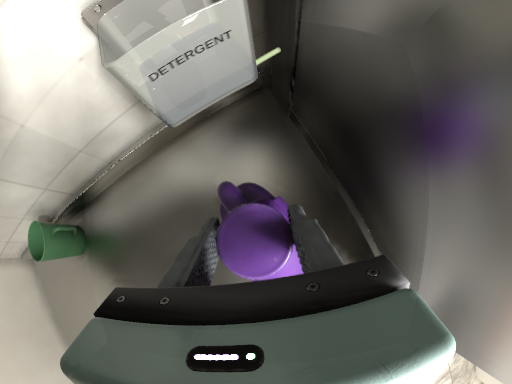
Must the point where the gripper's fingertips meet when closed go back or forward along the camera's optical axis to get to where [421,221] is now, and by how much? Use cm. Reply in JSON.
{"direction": "forward", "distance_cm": 4.1}

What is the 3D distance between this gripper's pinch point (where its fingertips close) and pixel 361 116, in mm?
191

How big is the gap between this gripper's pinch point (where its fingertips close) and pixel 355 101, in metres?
0.194

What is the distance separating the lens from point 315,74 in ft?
0.928

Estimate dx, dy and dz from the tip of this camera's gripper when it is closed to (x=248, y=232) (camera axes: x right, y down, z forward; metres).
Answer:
(-0.004, 0.002, -0.028)

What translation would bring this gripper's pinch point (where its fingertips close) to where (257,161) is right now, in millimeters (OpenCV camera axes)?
(4, -91, 275)

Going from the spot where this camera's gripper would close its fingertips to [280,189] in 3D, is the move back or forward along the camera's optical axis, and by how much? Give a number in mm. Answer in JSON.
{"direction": "forward", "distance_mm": 262}

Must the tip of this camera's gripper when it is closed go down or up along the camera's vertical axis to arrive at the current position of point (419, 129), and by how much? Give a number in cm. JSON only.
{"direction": "up", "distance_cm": 8.6}

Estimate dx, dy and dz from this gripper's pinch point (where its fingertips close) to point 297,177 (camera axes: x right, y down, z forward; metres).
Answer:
(0.086, -0.057, 0.263)

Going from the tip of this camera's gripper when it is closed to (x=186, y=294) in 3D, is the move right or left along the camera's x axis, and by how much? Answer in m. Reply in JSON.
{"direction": "left", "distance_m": 0.023}

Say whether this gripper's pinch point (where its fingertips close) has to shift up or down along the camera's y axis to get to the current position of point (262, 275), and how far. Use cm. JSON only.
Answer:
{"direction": "down", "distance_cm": 3.2}

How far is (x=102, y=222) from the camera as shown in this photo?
1.550ft

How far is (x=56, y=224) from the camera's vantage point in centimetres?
39.0

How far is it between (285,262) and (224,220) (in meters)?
0.053

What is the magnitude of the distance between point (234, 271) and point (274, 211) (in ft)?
0.172

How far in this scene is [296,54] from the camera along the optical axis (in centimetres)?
29.8

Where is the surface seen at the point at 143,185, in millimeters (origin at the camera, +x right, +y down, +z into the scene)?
(-266, -15, 474)

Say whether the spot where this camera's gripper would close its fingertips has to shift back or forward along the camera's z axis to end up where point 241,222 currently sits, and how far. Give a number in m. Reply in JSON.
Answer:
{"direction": "back", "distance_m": 0.027}

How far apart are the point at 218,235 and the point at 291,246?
5.3 centimetres

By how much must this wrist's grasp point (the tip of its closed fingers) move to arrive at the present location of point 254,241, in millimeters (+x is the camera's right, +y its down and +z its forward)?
(0, 8, -30)
